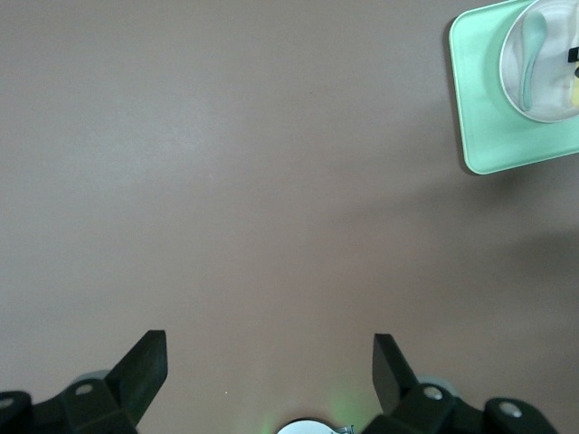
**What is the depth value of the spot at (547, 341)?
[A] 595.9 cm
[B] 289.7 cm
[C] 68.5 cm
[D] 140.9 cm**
[C]

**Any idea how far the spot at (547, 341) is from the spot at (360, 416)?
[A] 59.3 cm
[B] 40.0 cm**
[B]

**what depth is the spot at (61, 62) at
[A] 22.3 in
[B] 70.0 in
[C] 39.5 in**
[A]

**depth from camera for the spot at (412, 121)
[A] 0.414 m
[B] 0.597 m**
[B]

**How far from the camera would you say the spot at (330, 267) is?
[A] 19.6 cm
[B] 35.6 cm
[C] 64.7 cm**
[C]

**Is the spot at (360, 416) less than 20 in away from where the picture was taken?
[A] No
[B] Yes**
[A]

